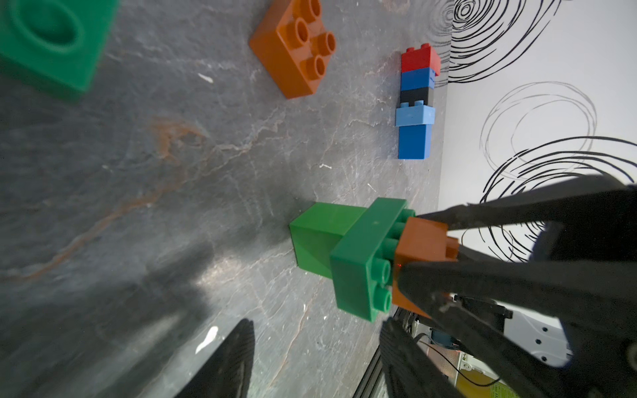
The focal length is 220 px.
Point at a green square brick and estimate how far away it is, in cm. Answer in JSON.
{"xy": [361, 256], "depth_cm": 9.6}
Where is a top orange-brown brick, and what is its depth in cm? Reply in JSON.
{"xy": [293, 44], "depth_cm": 9.7}
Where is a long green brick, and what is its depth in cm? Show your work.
Location: (317, 230)
Edges: (301, 268), (334, 204)
Size in pixels = sqrt((334 - 301)^2 + (268 - 204)^2) = 72 px
Real size: about 4.4 cm
Depth = focal length * real size / size in pixels = 220 * 4.4 / 72 = 13.4 cm
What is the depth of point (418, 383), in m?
0.06
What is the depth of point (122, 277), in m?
0.07
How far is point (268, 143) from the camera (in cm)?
11.8
